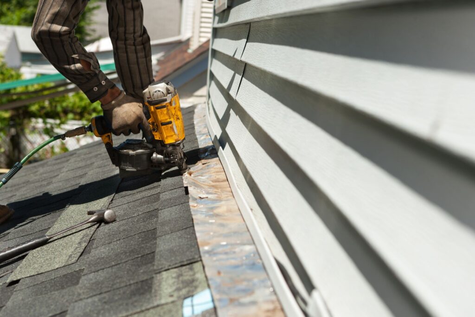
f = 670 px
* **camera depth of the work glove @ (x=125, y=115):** 194cm
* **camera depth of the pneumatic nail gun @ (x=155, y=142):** 202cm
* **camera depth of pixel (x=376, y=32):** 115cm
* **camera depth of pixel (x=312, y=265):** 123cm
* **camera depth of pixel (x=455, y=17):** 103cm
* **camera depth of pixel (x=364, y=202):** 113cm
